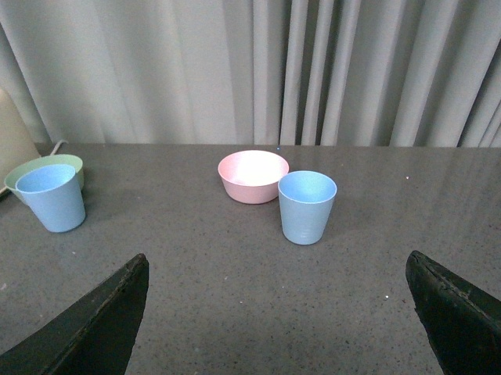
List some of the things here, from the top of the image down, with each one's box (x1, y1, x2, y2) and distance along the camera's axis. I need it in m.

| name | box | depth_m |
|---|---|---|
| beige object | [0, 88, 40, 181] | 0.593 |
| pink bowl | [218, 150, 289, 204] | 0.598 |
| light green bowl | [4, 154, 84, 204] | 0.535 |
| light blue cup | [16, 164, 85, 232] | 0.429 |
| light blue cup | [278, 170, 337, 245] | 0.459 |

